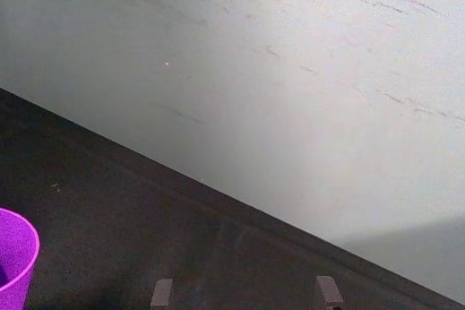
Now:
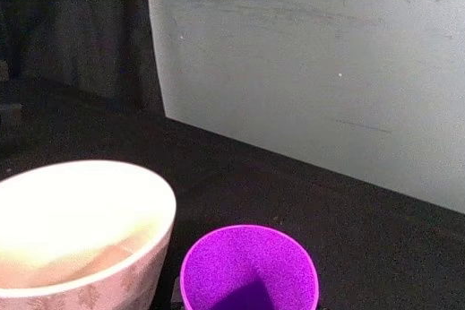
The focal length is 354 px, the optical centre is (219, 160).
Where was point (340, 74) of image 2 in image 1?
[166, 63]
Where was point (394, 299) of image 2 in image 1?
[141, 261]
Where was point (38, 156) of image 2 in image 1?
out of view
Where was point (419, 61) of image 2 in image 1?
[230, 66]
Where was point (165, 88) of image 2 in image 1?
out of view
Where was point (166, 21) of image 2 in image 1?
out of view
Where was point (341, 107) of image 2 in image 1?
[164, 95]
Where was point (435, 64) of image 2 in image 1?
[242, 71]
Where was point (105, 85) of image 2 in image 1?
out of view
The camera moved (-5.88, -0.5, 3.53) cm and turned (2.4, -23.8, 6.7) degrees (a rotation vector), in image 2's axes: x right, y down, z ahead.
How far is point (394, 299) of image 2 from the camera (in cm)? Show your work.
In image 1: (141, 261)
Lens distortion: small
Corrected for the turn = (141, 261) rotated by (-2.4, 23.8, -6.7) degrees = (303, 278)
Shift in x = 303 - 394 = -91 px
Pixels from centre = 303 - 219 = 84 px
Depth = (focal length * move right - pixels from centre * move ahead) / shift = (354 * (-5.88) - 84 * 3.53) / (-91) = (-2081.52 - 296.52) / (-91) = -2378.04 / (-91) = 26.1 cm
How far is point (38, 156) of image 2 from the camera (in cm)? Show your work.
In image 1: out of view, so can't triangulate
Depth: about 45.1 cm
